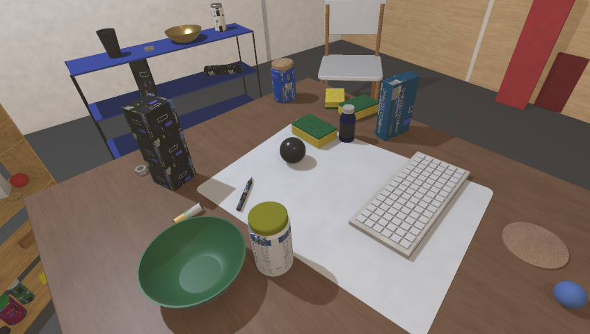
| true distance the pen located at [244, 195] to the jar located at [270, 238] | 23.8 cm |
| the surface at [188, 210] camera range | 67.3 cm |
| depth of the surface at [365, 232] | 61.7 cm |
